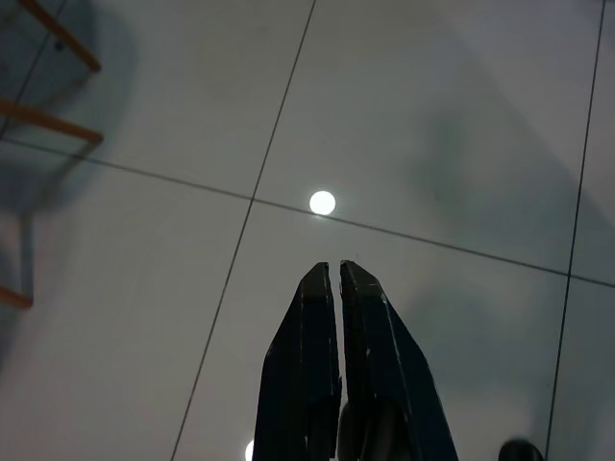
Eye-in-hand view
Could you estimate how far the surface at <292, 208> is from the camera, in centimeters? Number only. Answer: 77.8
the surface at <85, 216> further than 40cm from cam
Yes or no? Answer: yes
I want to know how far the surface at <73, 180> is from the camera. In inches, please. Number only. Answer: 33.1
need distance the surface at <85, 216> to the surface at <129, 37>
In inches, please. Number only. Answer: 16.3
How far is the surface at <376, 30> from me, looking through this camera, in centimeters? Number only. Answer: 84.0
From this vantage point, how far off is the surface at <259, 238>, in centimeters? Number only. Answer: 77.1
